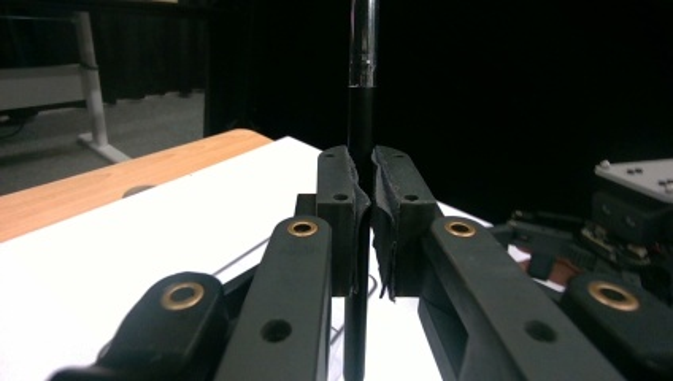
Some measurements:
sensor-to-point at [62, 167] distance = 1.38 m
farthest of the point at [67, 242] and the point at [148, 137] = The point at [148, 137]
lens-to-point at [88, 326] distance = 0.23 m
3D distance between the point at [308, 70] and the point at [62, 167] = 1.14 m
